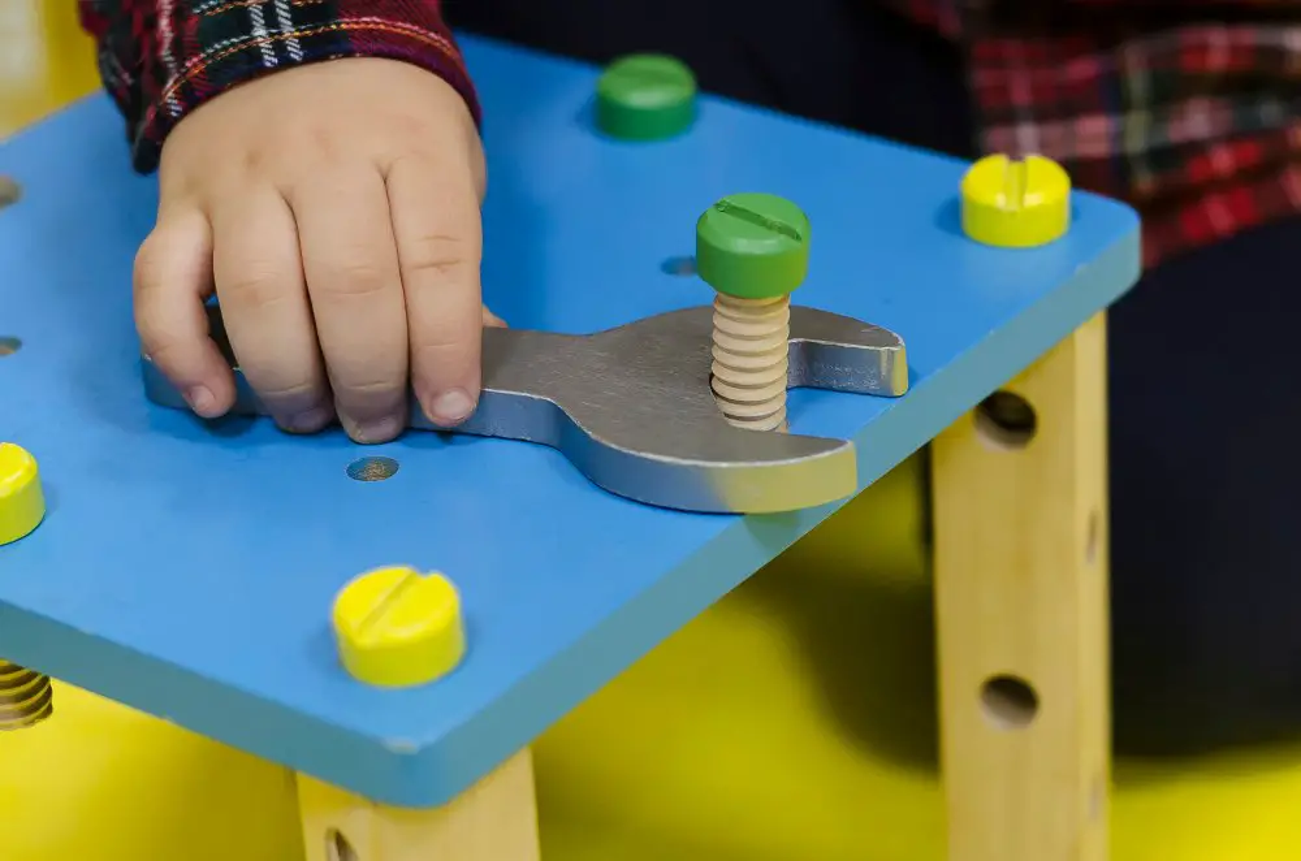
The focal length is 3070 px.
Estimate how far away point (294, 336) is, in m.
0.598
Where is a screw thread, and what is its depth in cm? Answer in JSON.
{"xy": [752, 360], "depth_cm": 59.4}
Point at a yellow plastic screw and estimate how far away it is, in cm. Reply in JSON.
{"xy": [398, 627], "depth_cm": 53.7}
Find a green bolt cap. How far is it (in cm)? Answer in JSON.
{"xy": [753, 246], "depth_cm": 58.2}
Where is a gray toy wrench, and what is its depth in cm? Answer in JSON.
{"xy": [658, 406], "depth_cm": 60.2}
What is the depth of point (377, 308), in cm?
59.4
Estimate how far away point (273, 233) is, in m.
0.601
